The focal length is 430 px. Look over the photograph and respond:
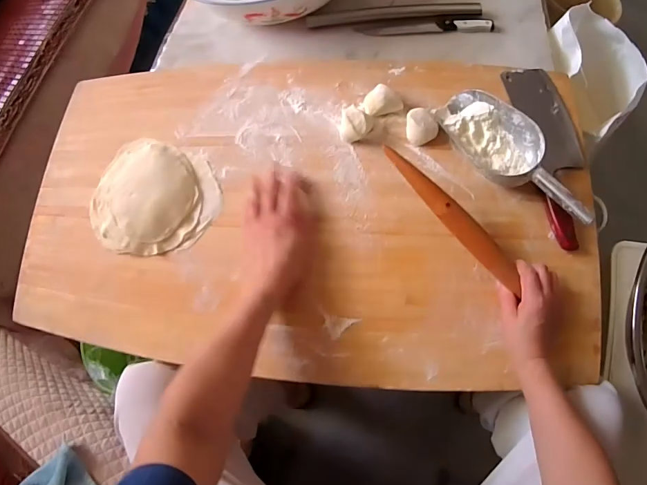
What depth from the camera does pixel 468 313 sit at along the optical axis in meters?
0.535

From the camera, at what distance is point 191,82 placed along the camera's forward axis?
692 mm

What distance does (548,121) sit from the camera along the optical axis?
562mm

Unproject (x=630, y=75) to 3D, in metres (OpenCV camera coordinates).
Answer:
(0.615, -0.317, 0.633)

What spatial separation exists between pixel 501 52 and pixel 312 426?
894 mm

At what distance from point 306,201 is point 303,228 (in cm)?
4.2

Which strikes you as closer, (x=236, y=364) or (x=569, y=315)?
(x=236, y=364)

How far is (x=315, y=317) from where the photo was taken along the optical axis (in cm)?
54.9

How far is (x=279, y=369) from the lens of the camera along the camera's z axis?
53.5 cm

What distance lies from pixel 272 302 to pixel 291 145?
0.826 feet

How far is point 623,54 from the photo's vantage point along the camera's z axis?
0.622m

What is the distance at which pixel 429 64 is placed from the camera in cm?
64.0

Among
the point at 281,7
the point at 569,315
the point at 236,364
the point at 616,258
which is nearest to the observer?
the point at 236,364

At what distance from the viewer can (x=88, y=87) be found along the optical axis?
28.63 inches

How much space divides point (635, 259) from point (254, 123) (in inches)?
25.12

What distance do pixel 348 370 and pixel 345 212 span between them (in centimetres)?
21.3

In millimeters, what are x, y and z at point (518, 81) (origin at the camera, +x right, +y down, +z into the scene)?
(318, -255, 600)

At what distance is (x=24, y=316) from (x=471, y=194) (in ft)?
2.459

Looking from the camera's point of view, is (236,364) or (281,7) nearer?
(236,364)

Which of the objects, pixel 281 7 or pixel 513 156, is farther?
pixel 281 7

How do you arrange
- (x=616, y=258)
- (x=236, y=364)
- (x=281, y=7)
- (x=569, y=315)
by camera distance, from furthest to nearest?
1. (x=281, y=7)
2. (x=616, y=258)
3. (x=569, y=315)
4. (x=236, y=364)

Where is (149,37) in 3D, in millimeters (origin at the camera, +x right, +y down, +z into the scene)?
(-560, -649, 1166)

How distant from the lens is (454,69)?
0.626 metres
